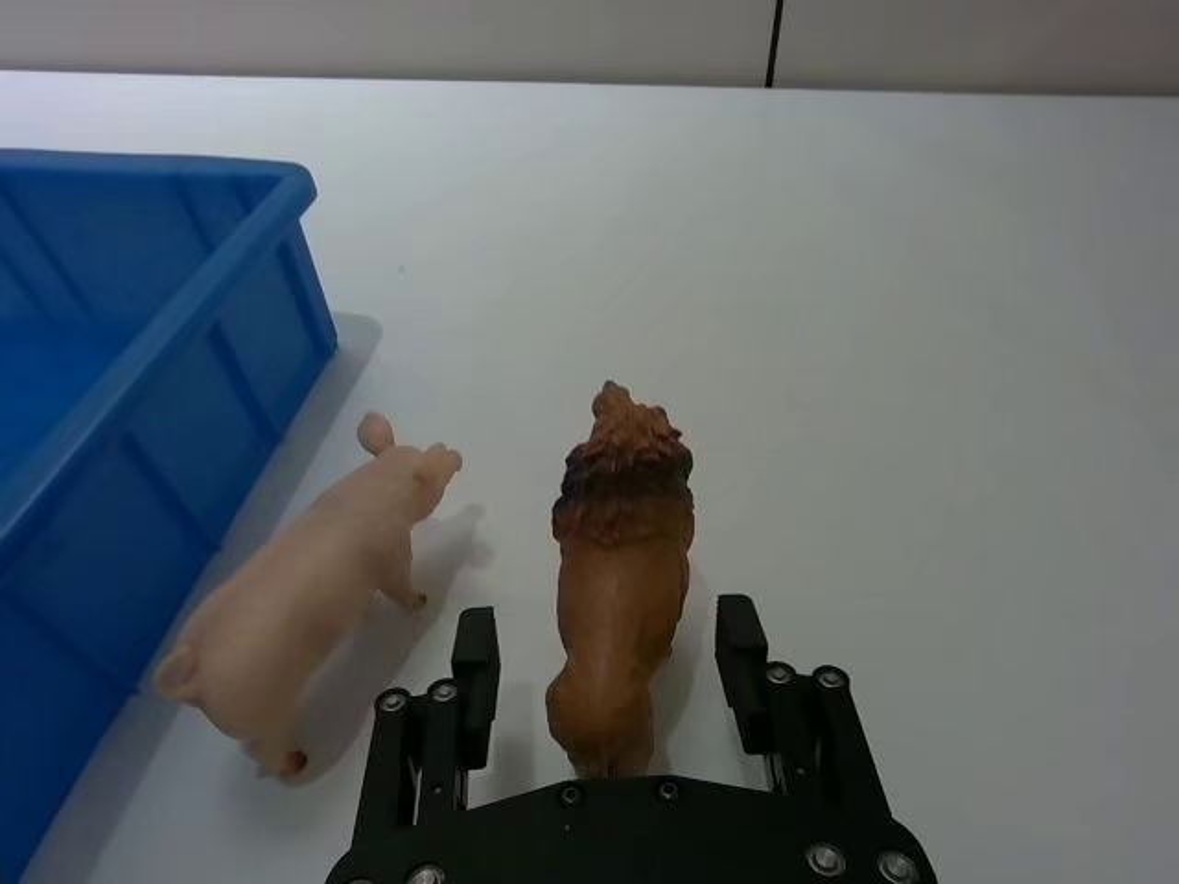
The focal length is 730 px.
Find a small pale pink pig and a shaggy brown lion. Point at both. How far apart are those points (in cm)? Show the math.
Small pale pink pig: pixel (323, 582), depth ≈ 17.0 cm
Shaggy brown lion: pixel (623, 553), depth ≈ 16.2 cm
Gap across the image ≈ 7.1 cm
Depth gap = 17.0 - 16.2 = 0.8 cm
Straight-line distance = √(gap across the image² + depth gap²) = √(7.1² + 0.8²) = 7.1 cm
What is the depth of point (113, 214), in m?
0.274
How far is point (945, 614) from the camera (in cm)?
21.2
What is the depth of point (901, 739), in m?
0.189
